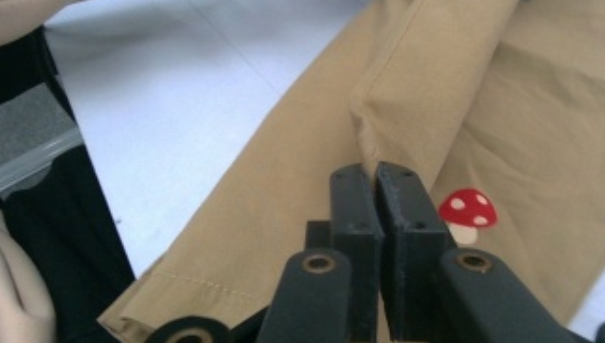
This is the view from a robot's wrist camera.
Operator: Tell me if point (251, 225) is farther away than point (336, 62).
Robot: no
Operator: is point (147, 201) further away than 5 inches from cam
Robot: yes
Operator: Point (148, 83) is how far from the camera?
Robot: about 10.8 inches
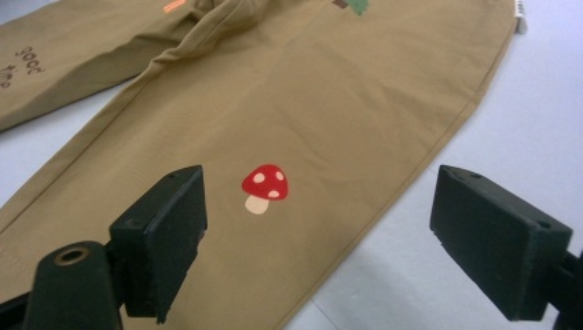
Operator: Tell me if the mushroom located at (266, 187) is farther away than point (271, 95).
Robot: no
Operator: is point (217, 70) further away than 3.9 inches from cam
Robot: yes
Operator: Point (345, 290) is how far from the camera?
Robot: about 5.3 inches
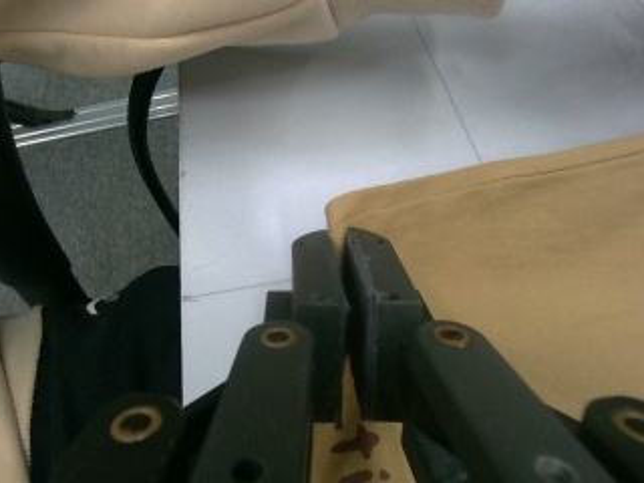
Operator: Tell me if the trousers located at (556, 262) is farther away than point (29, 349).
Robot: no
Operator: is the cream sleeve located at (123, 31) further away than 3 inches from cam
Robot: yes
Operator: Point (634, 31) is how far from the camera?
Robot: about 7.3 inches
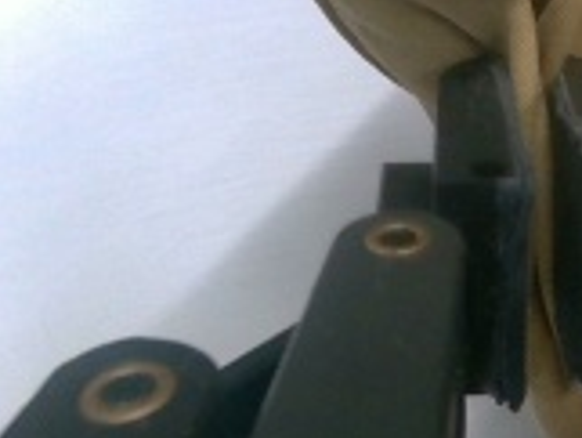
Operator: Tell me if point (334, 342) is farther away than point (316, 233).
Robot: no
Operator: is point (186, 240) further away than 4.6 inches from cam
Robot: yes
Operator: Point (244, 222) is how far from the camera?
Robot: about 7.7 inches
